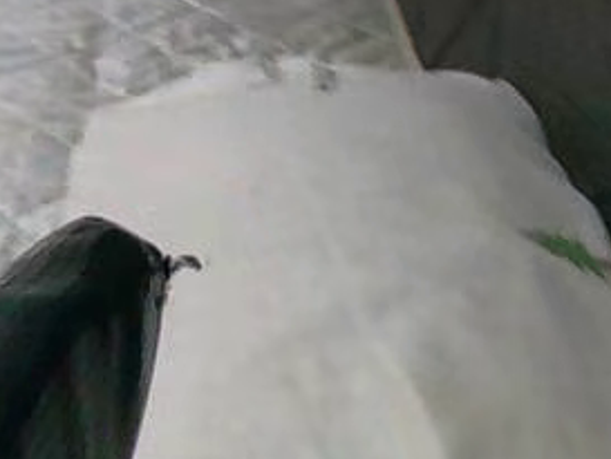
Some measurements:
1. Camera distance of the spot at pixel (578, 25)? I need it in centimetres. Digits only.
56.1
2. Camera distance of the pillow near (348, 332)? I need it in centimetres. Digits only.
39.4
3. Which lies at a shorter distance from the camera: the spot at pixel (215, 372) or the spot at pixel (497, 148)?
spot at pixel (215, 372)
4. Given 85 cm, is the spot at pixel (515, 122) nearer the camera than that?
Yes
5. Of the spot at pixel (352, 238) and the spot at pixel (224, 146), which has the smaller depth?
spot at pixel (352, 238)
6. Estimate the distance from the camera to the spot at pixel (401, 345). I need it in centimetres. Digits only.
38.3
